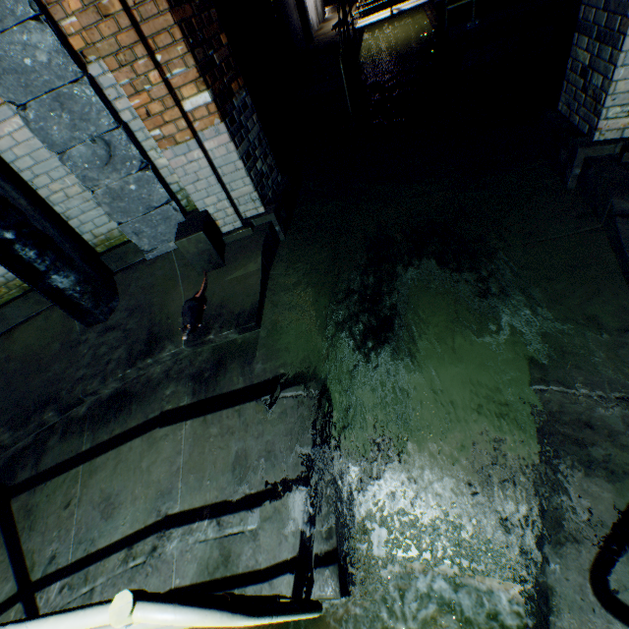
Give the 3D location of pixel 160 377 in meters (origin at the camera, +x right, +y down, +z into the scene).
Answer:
(-1.49, 0.62, 3.05)

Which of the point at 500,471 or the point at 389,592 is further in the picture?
the point at 389,592

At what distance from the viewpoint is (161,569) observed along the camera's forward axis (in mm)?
1952

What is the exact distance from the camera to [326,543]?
184 centimetres

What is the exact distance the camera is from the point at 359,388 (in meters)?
2.59

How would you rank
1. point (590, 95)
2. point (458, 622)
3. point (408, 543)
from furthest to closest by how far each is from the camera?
point (458, 622)
point (590, 95)
point (408, 543)

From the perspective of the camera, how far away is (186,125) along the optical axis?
9.71ft

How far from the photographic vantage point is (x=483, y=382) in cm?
231

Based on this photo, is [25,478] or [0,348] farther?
[0,348]

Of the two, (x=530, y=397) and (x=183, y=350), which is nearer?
(x=530, y=397)

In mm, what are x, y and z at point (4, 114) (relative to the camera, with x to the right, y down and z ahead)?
(-2690, -1735, 2729)

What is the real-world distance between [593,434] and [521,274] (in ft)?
4.42

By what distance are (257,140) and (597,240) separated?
3.53 metres

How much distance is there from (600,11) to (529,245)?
1.84 metres

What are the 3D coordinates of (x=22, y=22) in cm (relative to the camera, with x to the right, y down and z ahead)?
(-212, -212, 229)

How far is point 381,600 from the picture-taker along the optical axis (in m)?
9.25

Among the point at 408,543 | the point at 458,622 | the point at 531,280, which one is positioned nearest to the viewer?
the point at 408,543

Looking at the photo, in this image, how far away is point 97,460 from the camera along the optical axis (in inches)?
104

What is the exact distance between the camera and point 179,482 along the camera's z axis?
229cm

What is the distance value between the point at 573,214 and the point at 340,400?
105 inches

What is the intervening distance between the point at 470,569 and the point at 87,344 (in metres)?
3.99

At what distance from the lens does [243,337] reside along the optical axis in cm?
307

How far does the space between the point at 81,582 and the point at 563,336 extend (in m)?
3.63
